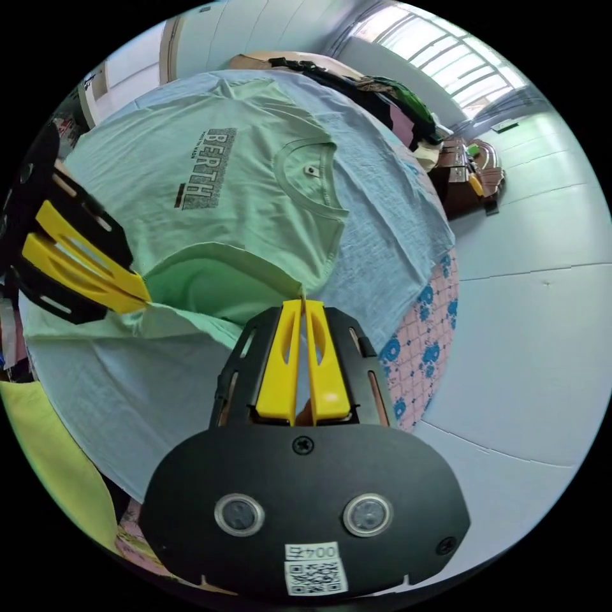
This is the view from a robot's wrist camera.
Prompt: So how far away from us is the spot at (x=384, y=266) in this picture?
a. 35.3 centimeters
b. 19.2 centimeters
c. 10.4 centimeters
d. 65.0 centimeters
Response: a

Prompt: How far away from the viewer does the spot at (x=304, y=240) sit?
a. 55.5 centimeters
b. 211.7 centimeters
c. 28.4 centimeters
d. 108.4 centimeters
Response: c

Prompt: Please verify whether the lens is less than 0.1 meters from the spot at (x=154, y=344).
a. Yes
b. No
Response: b

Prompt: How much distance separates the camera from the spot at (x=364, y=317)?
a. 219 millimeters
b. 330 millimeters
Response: b

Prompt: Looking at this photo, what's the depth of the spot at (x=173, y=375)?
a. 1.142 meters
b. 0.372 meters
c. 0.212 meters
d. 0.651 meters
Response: c

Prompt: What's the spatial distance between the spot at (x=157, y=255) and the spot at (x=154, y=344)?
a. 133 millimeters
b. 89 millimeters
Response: a

